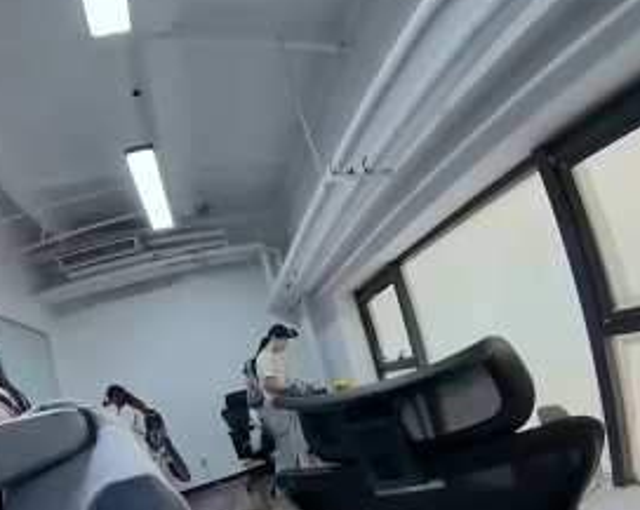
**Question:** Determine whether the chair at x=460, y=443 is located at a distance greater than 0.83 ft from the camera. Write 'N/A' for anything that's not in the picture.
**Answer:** yes

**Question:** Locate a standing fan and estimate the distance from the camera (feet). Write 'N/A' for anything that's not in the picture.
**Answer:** N/A

